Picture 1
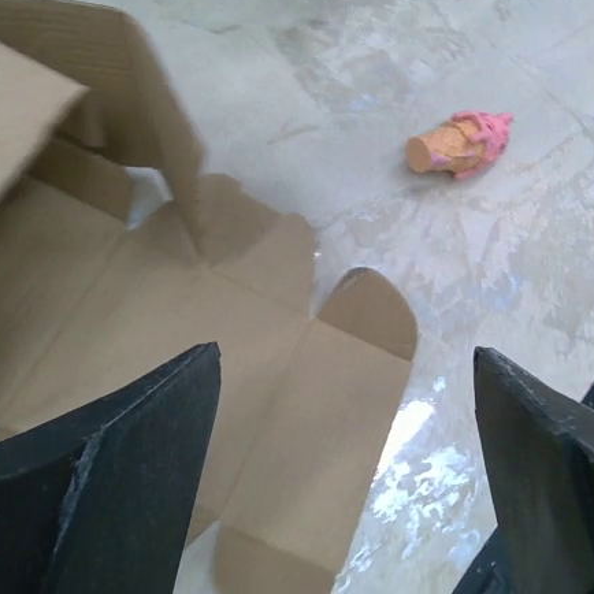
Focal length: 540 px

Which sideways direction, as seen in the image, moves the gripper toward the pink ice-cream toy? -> right
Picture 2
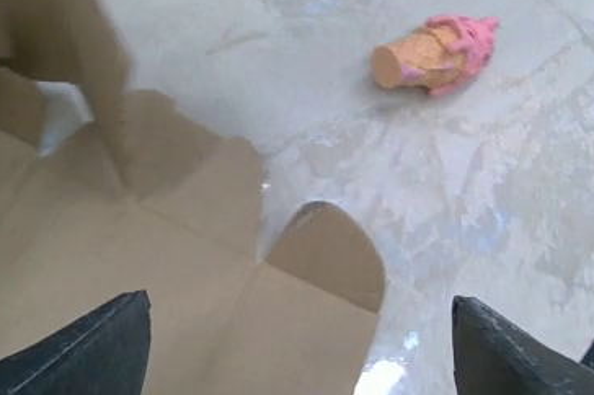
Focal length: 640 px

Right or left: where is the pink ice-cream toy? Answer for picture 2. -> right
